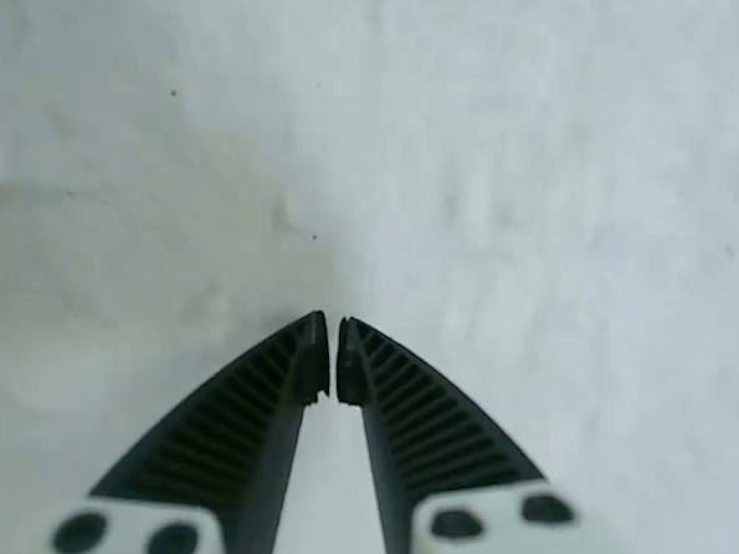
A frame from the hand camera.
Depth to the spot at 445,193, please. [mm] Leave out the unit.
123
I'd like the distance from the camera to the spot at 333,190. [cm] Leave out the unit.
12.1
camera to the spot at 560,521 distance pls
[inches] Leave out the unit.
3.1
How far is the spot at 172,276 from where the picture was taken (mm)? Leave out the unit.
123
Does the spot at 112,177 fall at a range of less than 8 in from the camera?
yes
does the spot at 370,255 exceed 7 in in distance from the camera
no
